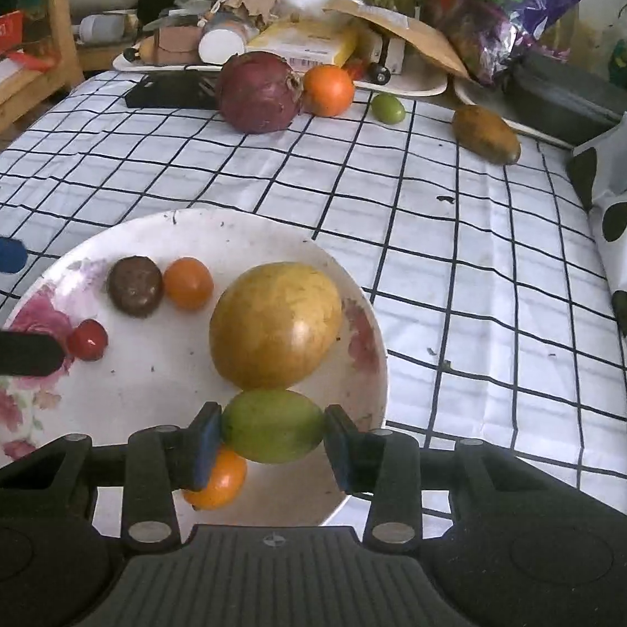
[request] The big yellow fruit near (275, 326) is fixed in place; which horizontal direction should the small green fruit near (387, 107) be shifted to reach it?
[reply] left
[request] Moving the big yellow fruit near (275, 326) horizontally to reach the small red fruit near (88, 340): right or left?
[reply] left
[request] How does the dark brown fruit near (135, 284) compare with the small green fruit near (387, 107) in distance from the camera? Answer farther or closer.
[reply] closer
[request] Going by the photo, to move the small orange fruit near (188, 283) to where the small red fruit near (88, 340) is, would you go right or left?
[reply] left
[request] The small red fruit near (88, 340) stays put; to reach it, must the small green fruit near (387, 107) move farther from the camera or closer to it?
[reply] closer
[request] What depth direction, closer to the camera or farther from it, takes the small green fruit near (387, 107) to the small orange fruit near (188, 283)?
[reply] closer
